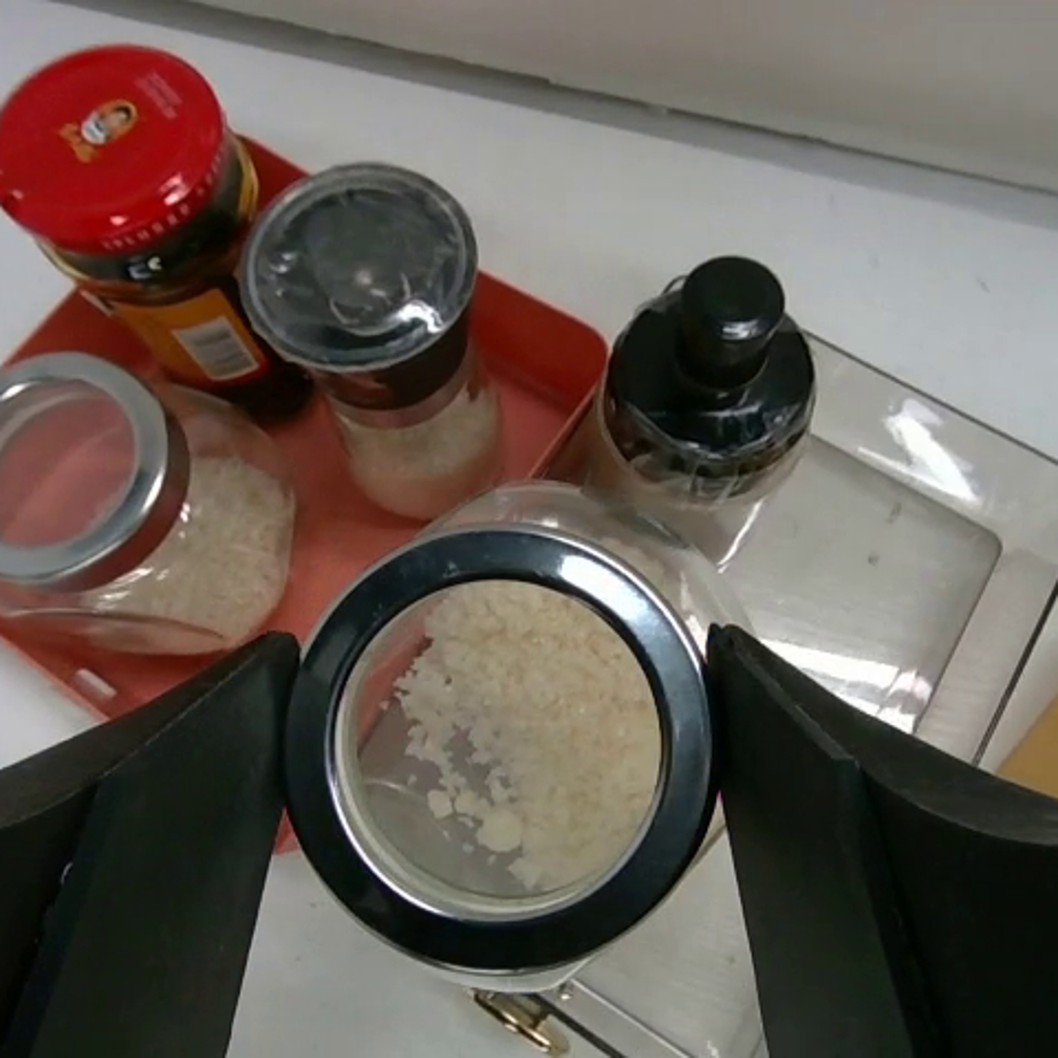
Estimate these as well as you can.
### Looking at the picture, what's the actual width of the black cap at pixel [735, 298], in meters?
About 0.023 m.

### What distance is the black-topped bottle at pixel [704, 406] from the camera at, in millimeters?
Approximately 228 mm.

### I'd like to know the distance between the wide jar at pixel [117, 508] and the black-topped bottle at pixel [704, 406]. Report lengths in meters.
0.160 m

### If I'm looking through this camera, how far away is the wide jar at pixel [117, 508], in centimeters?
23.6 cm.

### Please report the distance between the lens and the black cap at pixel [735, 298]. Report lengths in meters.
The black cap at pixel [735, 298] sits about 0.204 m away.

